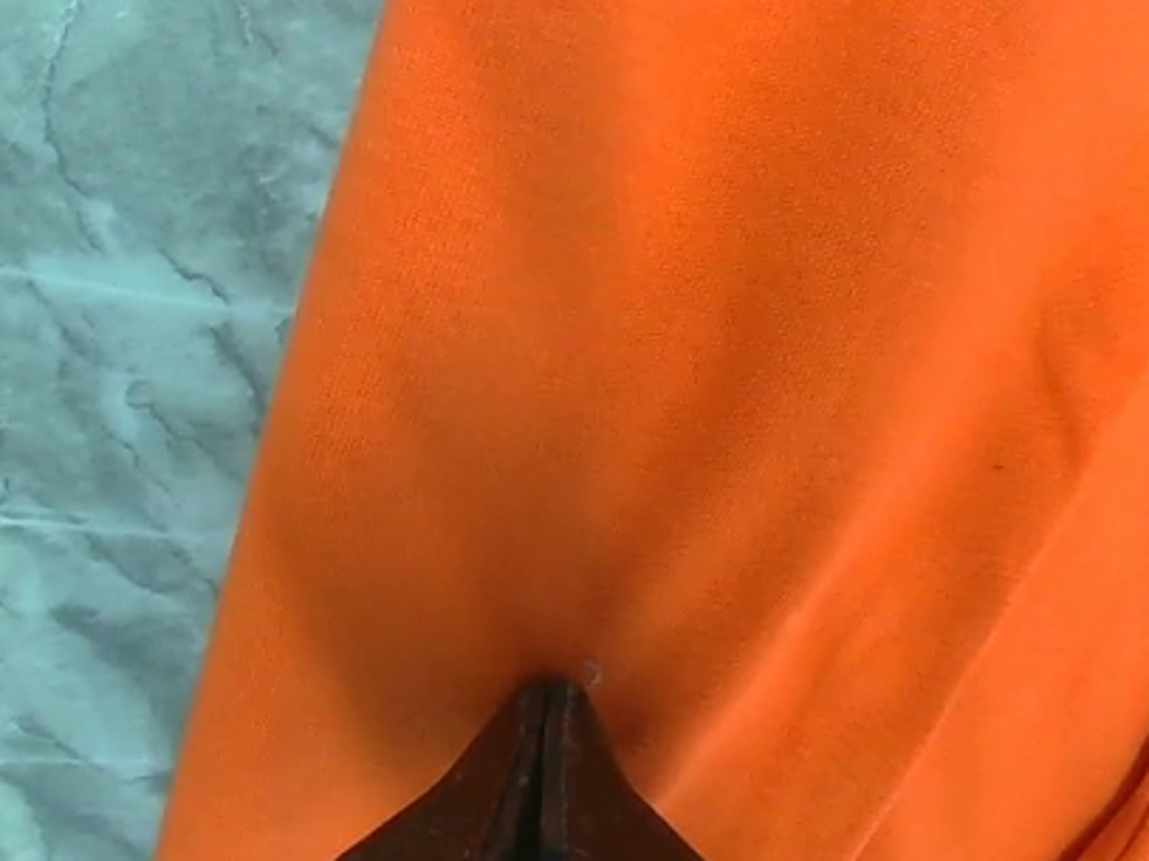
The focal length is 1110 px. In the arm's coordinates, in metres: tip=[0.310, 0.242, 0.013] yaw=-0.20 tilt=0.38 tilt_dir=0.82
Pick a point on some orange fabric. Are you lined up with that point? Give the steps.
Orange fabric: at (887, 337)
Going straight down, the gripper lands at: (546, 710)
Offset right in the image ≈ 0.041 m
Offset up in the image ≈ 0.050 m
Image right, in the arm's axes = (cos(yaw), sin(yaw)) = (cos(-0.20), sin(-0.20)) = (0.980, -0.199)
Image up, in the arm's axes = (-sin(yaw), cos(yaw)) = (0.199, 0.980)
Move = offset right · image right + offset up · image up = 0.041 · (0.980, -0.199) + 0.050 · (0.199, 0.980) = (0.050, 0.041) m
Goal = tip + move = (0.310, 0.242) + (0.050, 0.041) = (0.360, 0.283) m
Length of the move = √(0.050² + 0.041²) = 0.065 m
Lined up (within 0.02 m)? 0.065 ≥ 0.02, so no
